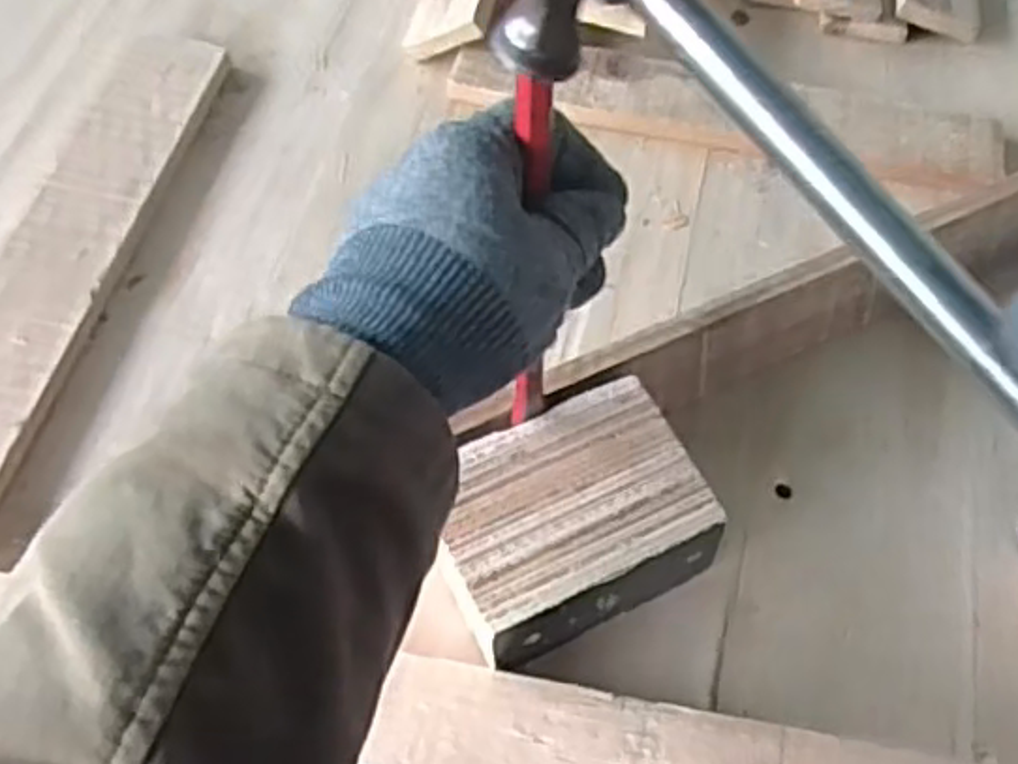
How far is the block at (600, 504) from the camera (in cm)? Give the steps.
Opposite edges: (446, 575), (690, 455)
Actual size ~ 12.8 cm
Apparent size = sqrt((690 - 446)**2 + (575 - 455)**2) = 272 px
Focal length ~ 1060 px
Distance = focal length * actual size / apparent size = 1060 * 12.8 / 272 = 49.9 cm
